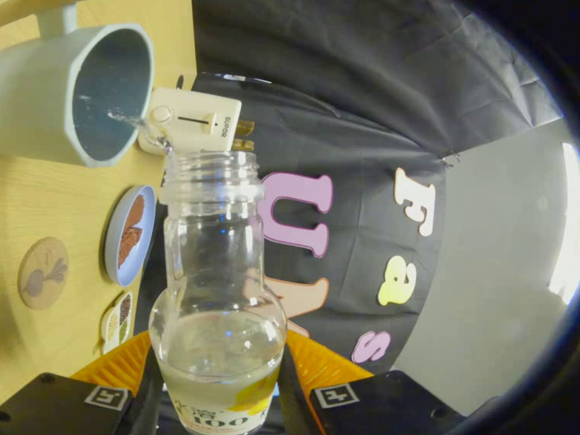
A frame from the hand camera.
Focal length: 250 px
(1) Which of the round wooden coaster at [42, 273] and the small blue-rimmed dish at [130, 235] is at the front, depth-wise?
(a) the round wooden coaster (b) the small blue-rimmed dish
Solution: (a)
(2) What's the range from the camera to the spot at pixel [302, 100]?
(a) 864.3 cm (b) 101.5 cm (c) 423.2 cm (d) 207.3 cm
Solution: (b)
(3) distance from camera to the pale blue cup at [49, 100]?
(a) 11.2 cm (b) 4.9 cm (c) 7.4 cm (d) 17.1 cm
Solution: (b)
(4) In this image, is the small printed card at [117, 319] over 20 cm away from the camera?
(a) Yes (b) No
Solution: (a)
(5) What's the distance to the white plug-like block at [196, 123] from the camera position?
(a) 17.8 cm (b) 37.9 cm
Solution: (b)
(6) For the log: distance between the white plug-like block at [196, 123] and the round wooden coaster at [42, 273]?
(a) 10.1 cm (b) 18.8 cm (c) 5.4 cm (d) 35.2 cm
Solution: (d)
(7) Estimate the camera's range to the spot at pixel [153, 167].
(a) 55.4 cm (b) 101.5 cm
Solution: (a)
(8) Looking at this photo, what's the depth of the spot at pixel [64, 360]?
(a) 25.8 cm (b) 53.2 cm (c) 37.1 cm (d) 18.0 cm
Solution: (d)
